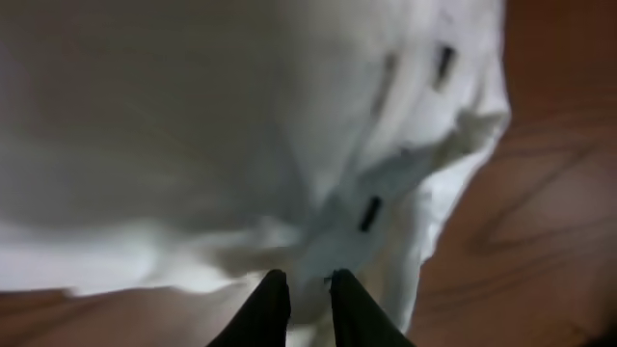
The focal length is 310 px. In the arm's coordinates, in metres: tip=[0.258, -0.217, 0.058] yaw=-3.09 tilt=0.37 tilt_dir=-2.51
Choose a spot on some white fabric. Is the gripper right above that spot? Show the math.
White fabric: pixel (215, 121)
Going straight down, the gripper lands at: (266, 206)
Offset right in the picture ≈ -0.022 m
Offset up in the picture ≈ 0.044 m
Picture right, in the arm's axes = (cos(yaw), sin(yaw)) = (cos(-3.09), sin(-3.09)) = (-0.999, -0.052)
Picture up, in the arm's axes = (-sin(yaw), cos(yaw)) = (0.052, -0.999)
Move = offset right × picture right + offset up × picture up = -0.022 × (-0.999, -0.052) + 0.044 × (0.052, -0.999) = (0.024, -0.043) m
New position = tip + move = (0.258, -0.217) + (0.024, -0.043) = (0.282, -0.260) m
Length of the move = √(0.024² + (-0.043)²) = 0.049 m
Lined up (within 0.02 m)? 0.049 ≥ 0.02, so no
